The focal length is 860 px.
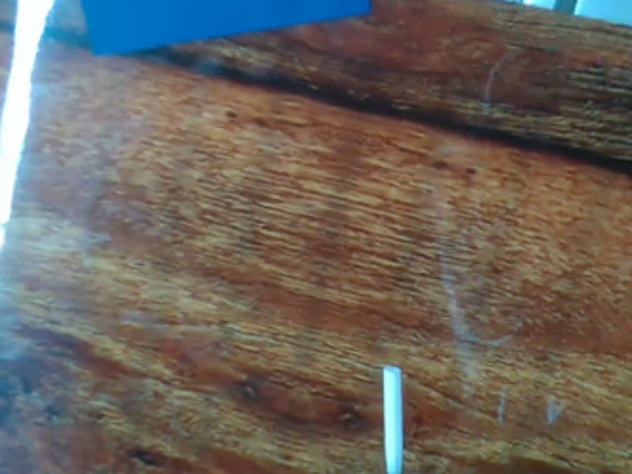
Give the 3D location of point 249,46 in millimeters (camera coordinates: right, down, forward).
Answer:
(-31, -89, 413)

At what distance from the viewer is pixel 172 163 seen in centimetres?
43.5

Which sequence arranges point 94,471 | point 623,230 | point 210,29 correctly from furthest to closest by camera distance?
point 94,471
point 210,29
point 623,230

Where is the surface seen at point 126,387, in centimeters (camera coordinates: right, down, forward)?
(-9.9, 7.9, 46.8)

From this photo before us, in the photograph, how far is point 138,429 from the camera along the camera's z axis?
47.2 cm

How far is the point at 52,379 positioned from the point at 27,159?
117 mm

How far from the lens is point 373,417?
436 mm

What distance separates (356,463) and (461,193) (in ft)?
0.49

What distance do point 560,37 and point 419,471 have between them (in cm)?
22.4

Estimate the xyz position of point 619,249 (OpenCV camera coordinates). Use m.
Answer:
(0.140, 0.006, 0.388)

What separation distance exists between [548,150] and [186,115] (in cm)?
17.5

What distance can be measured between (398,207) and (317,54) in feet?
0.26

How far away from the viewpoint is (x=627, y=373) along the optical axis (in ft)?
1.31

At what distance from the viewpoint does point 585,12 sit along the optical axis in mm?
372

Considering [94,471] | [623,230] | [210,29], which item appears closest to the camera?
[623,230]

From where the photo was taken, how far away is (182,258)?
0.45 metres

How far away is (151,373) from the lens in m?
0.46

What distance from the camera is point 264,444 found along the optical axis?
0.46 meters

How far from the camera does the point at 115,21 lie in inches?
16.82

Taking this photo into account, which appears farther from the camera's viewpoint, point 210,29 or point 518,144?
point 210,29

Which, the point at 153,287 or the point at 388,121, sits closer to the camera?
the point at 388,121

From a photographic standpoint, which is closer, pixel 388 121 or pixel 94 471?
pixel 388 121

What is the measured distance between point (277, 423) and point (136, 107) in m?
0.17
